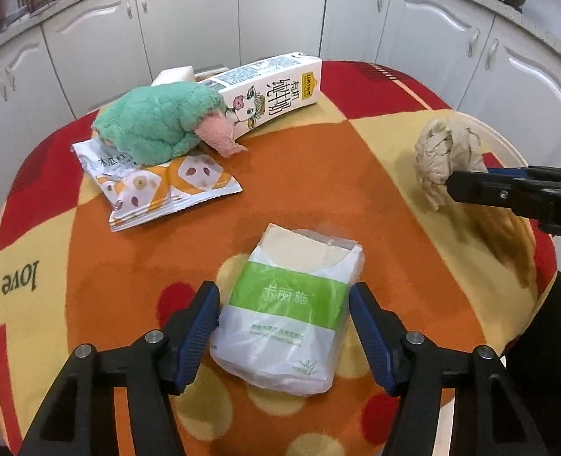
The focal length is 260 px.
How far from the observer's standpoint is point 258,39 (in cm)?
103.8

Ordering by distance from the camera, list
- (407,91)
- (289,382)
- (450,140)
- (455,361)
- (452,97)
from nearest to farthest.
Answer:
(455,361) → (289,382) → (450,140) → (407,91) → (452,97)

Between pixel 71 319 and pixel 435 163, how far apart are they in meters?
0.25

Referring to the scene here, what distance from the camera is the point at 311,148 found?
7.77 inches

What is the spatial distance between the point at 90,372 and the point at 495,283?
9.04 inches

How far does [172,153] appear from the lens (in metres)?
0.15

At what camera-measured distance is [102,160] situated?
0.528 ft

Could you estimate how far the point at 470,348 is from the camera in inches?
4.48

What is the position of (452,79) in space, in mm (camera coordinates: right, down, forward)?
(560, -484, 601)

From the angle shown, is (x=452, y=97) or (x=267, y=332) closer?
(x=267, y=332)

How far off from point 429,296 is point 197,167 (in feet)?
0.54

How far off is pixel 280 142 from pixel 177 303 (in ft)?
0.47

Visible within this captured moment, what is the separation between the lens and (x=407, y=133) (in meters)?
0.22

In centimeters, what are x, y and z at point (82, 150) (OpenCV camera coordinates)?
(-15.7, -6.1, 15.3)

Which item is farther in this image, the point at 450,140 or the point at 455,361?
the point at 450,140

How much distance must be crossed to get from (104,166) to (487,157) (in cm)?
37.5

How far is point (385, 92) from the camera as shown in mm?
265

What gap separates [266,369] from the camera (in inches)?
3.71

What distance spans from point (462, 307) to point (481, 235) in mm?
68

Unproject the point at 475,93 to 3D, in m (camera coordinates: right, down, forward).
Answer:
(0.601, -0.413, 0.544)

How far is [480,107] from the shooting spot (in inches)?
21.66

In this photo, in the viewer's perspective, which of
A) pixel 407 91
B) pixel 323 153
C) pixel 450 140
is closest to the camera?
pixel 450 140
